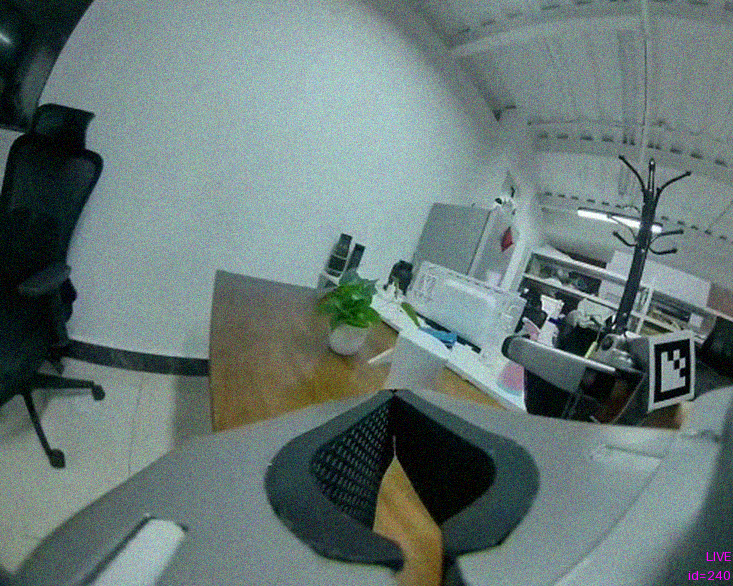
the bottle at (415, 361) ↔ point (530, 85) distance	241.2 centimeters
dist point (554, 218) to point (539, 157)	169.7 centimeters
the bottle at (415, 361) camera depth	22.1 centimeters
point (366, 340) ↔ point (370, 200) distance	92.9 centimeters
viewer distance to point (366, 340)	65.0 centimeters
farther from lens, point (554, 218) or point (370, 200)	Point (554, 218)
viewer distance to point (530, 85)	114.3 centimeters
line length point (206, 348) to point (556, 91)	310.6 centimeters
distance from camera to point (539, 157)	185.3 centimeters
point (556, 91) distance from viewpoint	105.5 centimeters
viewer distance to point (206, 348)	108.0 centimeters
